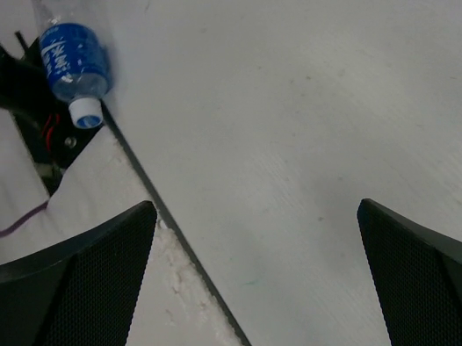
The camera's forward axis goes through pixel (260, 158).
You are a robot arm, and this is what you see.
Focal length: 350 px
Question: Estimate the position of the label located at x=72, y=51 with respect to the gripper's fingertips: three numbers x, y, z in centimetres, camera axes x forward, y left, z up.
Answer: [21.7, 19.9, 13.2]

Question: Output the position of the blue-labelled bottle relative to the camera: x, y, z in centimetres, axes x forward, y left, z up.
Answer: [44.0, 25.2, 20.3]

